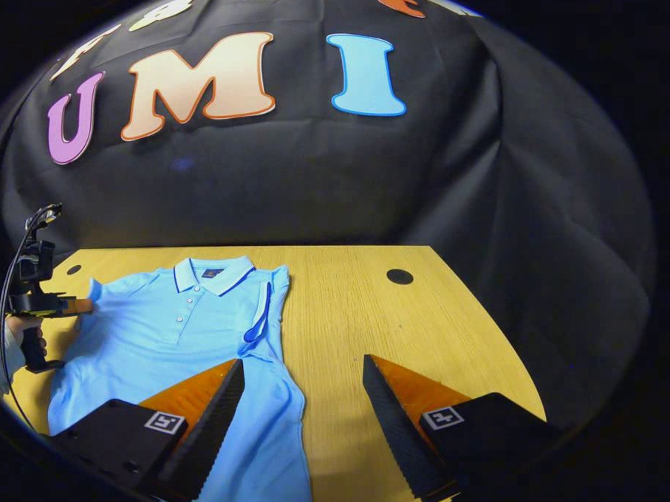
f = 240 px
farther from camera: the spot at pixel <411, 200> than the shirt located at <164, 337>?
yes
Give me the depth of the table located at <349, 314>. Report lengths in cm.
approx. 34.6 cm
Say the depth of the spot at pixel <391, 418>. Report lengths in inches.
approx. 3.2 in
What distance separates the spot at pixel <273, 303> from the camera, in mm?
approx. 344 mm
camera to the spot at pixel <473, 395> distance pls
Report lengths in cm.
approx. 20.0 cm
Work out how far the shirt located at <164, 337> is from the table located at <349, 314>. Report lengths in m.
approx. 0.282 m
